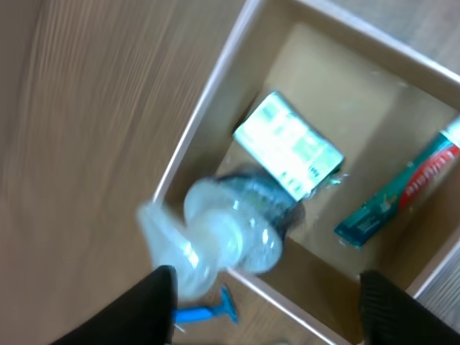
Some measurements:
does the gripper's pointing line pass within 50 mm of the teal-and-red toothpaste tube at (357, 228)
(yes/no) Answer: No
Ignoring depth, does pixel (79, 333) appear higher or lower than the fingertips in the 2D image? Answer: Lower
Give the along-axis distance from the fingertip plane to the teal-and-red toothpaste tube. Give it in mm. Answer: 173 mm
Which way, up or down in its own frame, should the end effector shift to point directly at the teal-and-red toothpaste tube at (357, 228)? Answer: Down
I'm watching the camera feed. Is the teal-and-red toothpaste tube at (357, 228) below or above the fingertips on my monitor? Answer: Above
